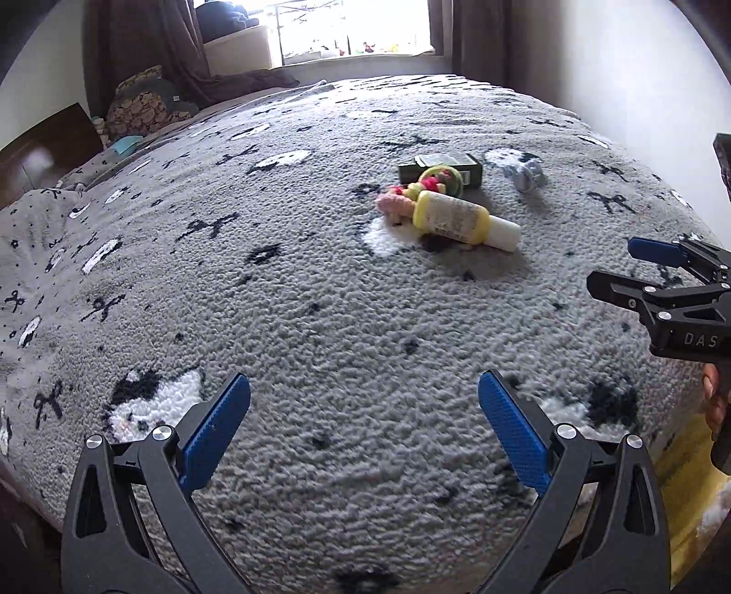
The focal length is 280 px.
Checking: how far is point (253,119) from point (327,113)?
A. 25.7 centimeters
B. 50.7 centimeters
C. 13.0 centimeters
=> A
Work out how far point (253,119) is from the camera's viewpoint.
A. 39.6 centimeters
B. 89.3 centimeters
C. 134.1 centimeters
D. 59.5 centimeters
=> D
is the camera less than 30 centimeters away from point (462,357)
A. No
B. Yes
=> B
